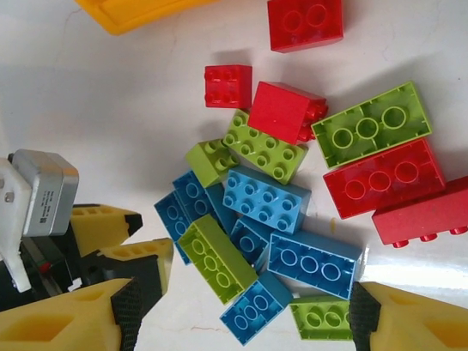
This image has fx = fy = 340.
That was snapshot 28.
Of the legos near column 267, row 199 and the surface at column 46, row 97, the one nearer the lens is the legos near column 267, row 199.
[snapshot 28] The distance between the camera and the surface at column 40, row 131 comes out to 44.3 centimeters.
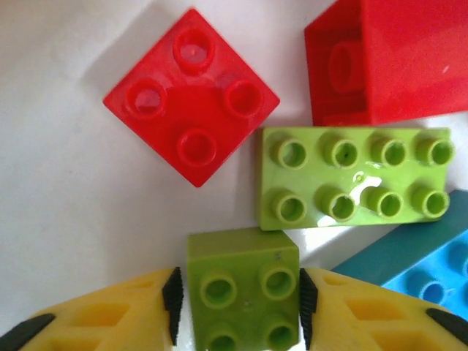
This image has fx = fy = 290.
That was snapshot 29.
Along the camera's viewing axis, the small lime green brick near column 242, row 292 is 8.2 centimeters out.
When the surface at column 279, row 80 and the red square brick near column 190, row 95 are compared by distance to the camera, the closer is the red square brick near column 190, row 95.
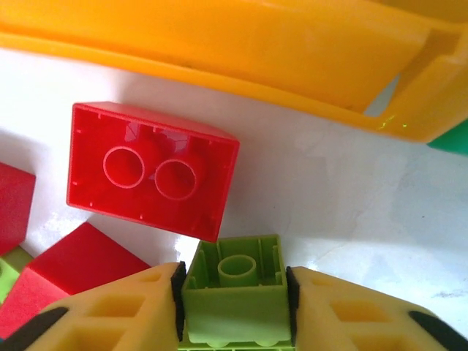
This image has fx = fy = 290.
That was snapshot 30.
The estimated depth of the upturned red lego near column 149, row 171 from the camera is 8.5 centimeters.
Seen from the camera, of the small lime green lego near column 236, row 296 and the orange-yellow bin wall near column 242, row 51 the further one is the small lime green lego.
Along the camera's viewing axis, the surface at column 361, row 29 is 4.9 centimeters out.
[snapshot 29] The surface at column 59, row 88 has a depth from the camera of 8.2 centimeters.
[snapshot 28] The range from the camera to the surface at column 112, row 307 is 7.6 centimeters.
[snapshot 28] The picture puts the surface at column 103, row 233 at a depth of 28.0 centimeters.
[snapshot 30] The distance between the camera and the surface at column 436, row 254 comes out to 10.7 centimeters.
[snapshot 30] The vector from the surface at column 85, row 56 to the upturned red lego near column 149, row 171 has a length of 3.4 centimeters.
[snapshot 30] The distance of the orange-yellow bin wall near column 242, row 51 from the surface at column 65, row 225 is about 10.3 centimeters.
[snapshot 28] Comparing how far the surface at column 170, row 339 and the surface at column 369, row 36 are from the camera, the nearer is the surface at column 369, row 36.
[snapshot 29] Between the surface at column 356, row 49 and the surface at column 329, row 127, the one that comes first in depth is the surface at column 356, row 49.
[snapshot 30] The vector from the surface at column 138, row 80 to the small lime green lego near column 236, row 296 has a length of 7.7 centimeters.
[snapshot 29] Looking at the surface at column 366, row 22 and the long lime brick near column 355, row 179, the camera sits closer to the surface at column 366, row 22.
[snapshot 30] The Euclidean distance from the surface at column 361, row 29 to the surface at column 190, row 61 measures 3.4 centimeters.
